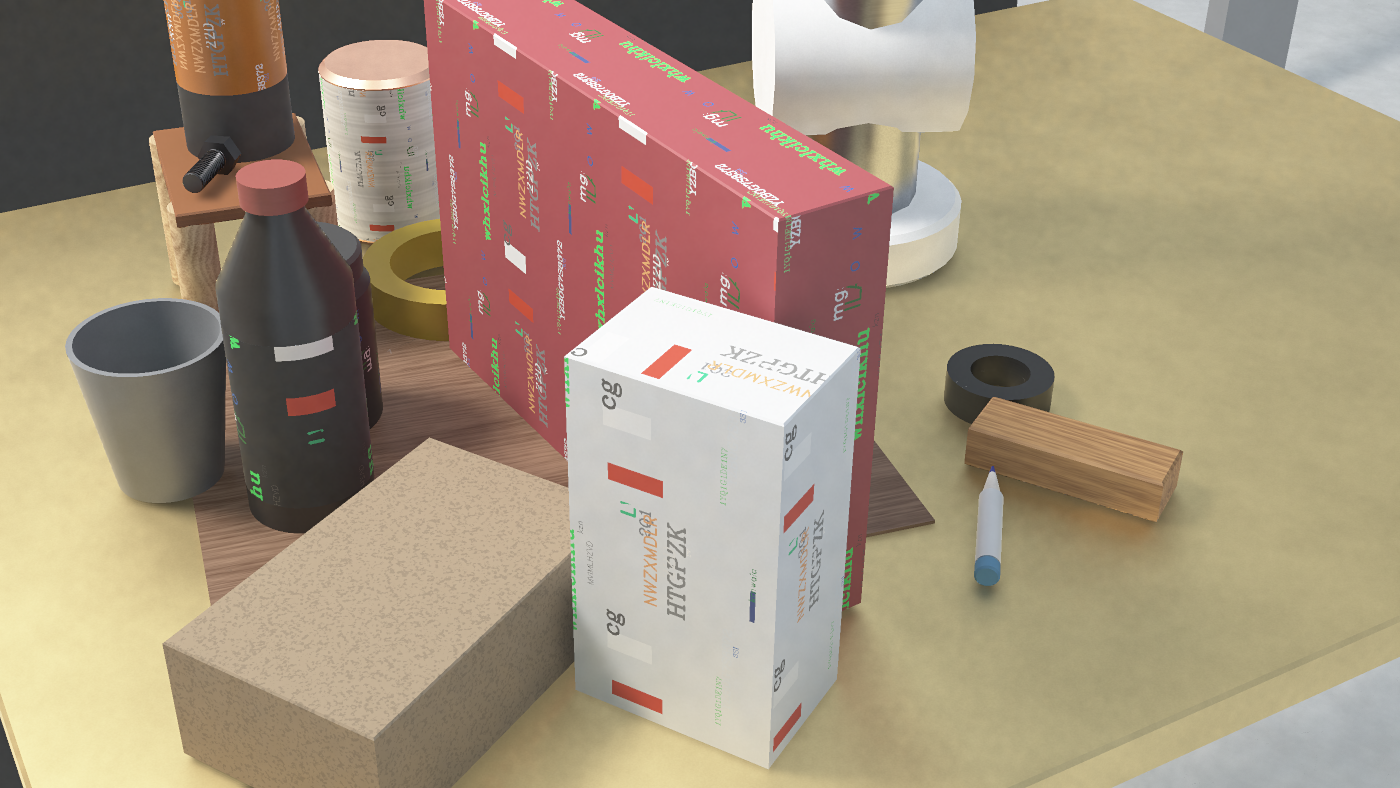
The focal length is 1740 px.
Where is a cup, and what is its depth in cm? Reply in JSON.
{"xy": [156, 409], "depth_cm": 81.5}
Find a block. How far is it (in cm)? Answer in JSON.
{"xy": [1074, 458], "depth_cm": 85.8}
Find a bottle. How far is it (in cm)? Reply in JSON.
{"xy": [292, 355], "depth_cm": 78.1}
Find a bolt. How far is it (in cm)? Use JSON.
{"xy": [211, 162], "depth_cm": 93.6}
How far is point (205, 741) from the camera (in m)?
0.694
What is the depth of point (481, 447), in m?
0.897
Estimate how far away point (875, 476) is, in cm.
87.9
